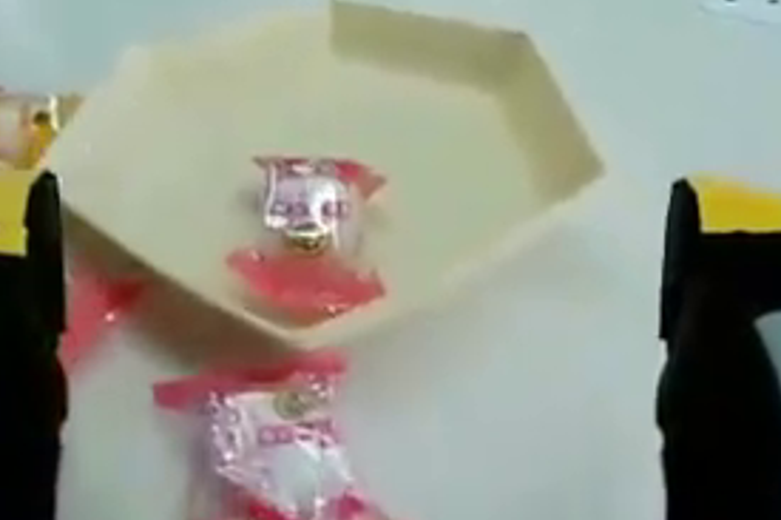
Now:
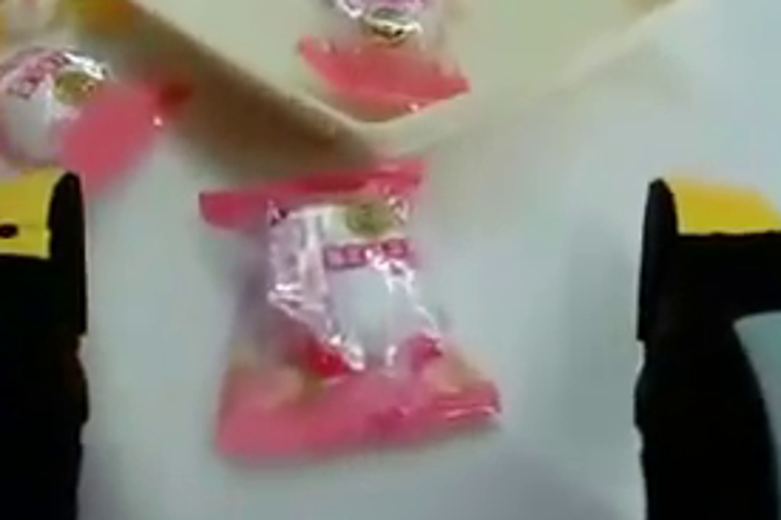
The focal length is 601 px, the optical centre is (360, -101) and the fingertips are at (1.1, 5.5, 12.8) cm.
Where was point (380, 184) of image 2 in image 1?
[305, 373]
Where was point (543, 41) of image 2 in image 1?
[455, 239]
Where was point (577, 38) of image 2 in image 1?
[489, 230]
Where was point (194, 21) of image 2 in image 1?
[135, 237]
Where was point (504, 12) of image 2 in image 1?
[418, 215]
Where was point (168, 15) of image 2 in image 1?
[112, 231]
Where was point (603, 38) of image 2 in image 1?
[514, 228]
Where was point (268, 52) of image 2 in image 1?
[202, 265]
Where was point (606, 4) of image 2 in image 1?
[516, 194]
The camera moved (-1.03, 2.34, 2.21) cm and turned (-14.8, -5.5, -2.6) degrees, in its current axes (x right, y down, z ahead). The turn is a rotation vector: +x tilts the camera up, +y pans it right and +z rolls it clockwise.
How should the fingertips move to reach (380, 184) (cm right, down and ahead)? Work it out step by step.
Match in image 1: (305, 373)
Lens distortion: too large to triangulate
Depth ≈ 12.2 cm
Right of the camera ≈ 0.4 cm
Down from the camera ≈ 6.3 cm
Offset = (right, down, depth) - fingertips = (0.4, 6.3, 12.2) - (1.1, 5.5, 12.8) = (-0.7, 0.8, -0.6) cm
Between the fingers? yes
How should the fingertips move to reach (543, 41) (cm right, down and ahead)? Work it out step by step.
Match in image 1: (455, 239)
Lens distortion: noticeable, but triangulation still works here
With the camera's turn undone = (455, 239) rotated by (14.8, 5.5, 2.6) degrees = (492, 65)
Parallax in x = 492 - 543 = -51 px
Pixels from centre = 492 - 360 = 132 px
Depth = (focal length * move right - pixels from centre * move ahead) / parallax = (601 * (-1.03) - 132 * 2.21) / (-51) = (-619.03 - 291.72) / (-51) = -910.75 / (-51) = 17.9 cm
Right of the camera ≈ 5.7 cm
Down from the camera ≈ 4.4 cm
Offset = (right, down, depth) - fingertips = (5.7, 4.4, 17.9) - (1.1, 5.5, 12.8) = (4.6, -1.1, 5.1) cm
Between the fingers? no
